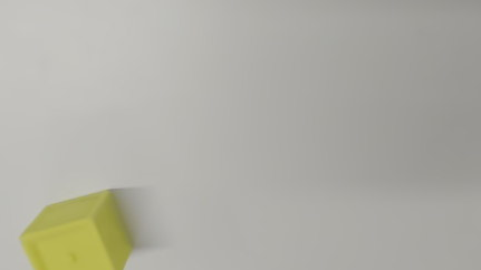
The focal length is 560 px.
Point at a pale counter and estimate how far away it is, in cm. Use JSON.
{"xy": [338, 60], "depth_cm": 41.5}
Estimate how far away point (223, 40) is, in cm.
41.0
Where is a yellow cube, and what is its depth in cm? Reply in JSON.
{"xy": [76, 246], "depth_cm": 40.5}
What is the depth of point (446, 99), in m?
0.425
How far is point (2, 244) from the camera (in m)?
0.457
